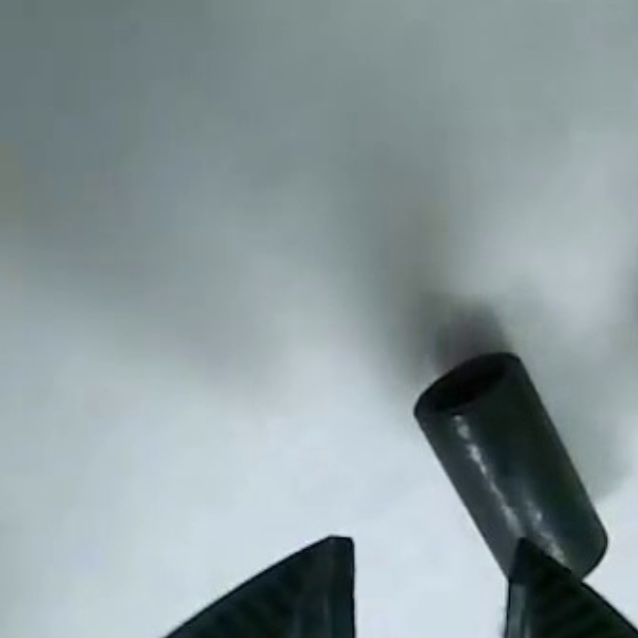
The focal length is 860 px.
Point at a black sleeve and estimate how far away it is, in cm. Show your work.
Position in the image: (513, 467)
Edge pixels: (457, 367), (553, 559)
Apparent size = √((553 - 457)² + (559 - 367)²) = 215 px
True size ≈ 3.3 cm
Distance = focal length × true size / apparent size = 860 × 3.3 / 215 = 13.2 cm
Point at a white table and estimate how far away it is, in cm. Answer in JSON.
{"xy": [67, 275], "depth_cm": 13.7}
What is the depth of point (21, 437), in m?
0.152
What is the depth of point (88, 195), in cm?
13.0
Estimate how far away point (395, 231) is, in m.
0.128
